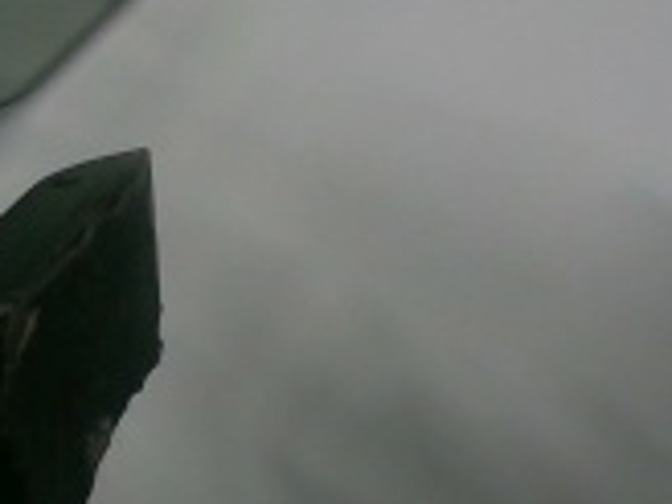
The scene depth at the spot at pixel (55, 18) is 15.3 centimeters.
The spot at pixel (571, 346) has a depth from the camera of 13.1 centimeters.
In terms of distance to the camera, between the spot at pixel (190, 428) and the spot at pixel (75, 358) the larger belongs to the spot at pixel (190, 428).
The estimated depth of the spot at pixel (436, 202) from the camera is 14.3 centimeters.
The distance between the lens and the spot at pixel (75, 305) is 7.8 centimeters.
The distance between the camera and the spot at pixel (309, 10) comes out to 16.5 centimeters.
